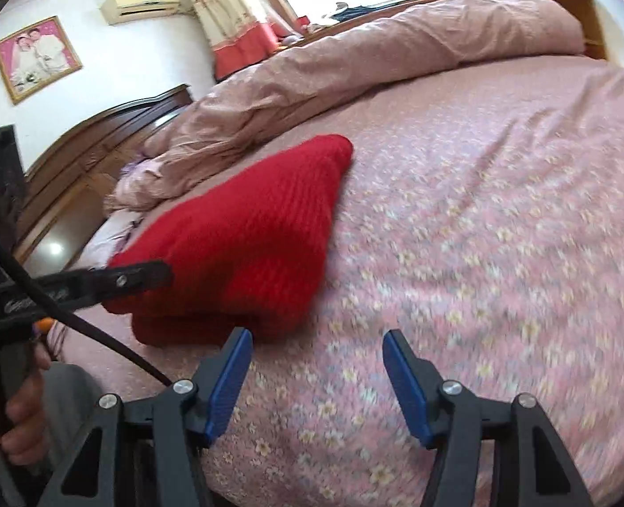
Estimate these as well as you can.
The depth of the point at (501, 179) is 16.8 centimeters.
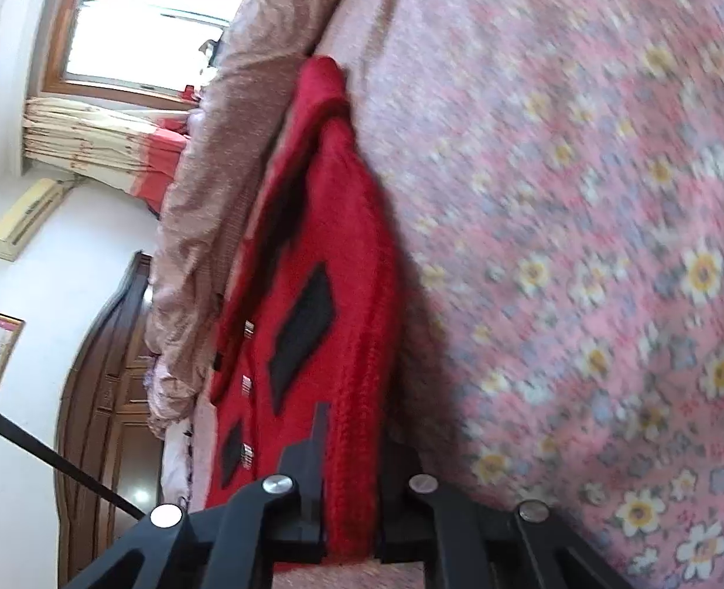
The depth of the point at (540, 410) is 7.7 centimeters.
